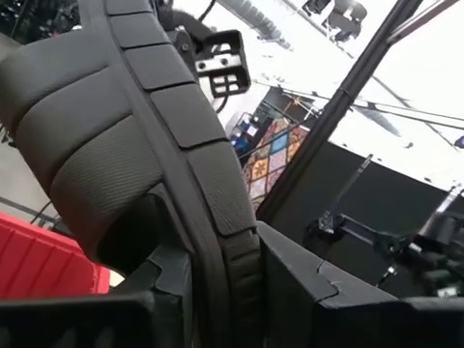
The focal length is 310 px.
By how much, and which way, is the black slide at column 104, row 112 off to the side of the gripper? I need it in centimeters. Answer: 3.8 to the left
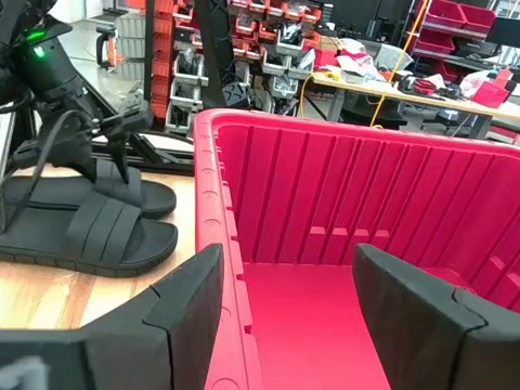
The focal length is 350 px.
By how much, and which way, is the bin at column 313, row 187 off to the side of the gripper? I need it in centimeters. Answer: 6.4 to the right
